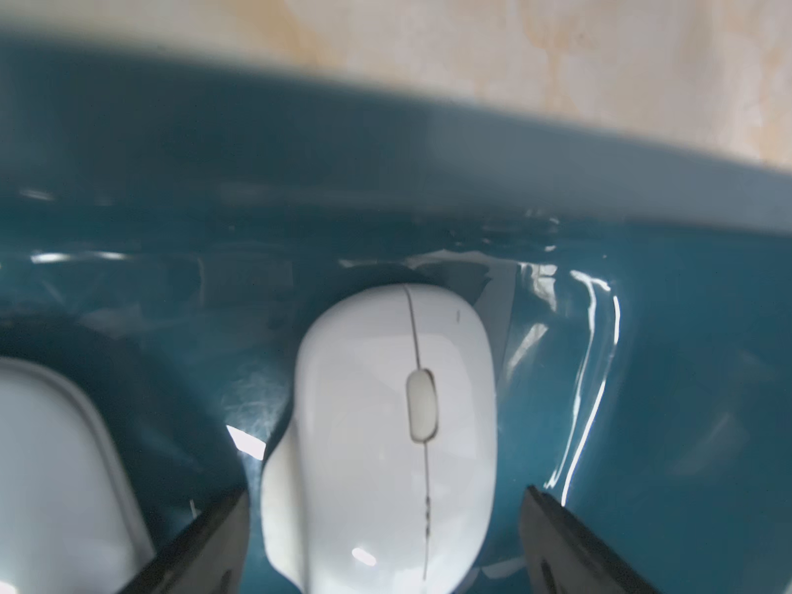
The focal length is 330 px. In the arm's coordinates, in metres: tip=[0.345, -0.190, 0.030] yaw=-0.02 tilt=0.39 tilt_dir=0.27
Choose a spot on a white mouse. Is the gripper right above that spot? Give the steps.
White mouse: pixel (378, 479)
Where the gripper would land: (372, 498)
Gap right in the picture ≈ -0.003 m
Gap up in the picture ≈ 0.020 m
Picture right, in the arm's axes = (cos(yaw), sin(yaw)) = (cos(-0.02), sin(-0.02)) = (1.000, -0.020)
Picture up, in the arm's axes = (-sin(yaw), cos(yaw)) = (0.020, 1.000)
Move = gap right × picture right + gap up × picture up = -0.003 × (1.000, -0.020) + 0.020 × (0.020, 1.000) = (-0.003, 0.020) m
New position = tip + move = (0.345, -0.190) + (-0.003, 0.020) = (0.342, -0.170) m
Distance to move = √((-0.003)² + 0.020²) = 0.02022 m
Lined up (within 0.02 m)? 0.02022 ≥ 0.02, so no
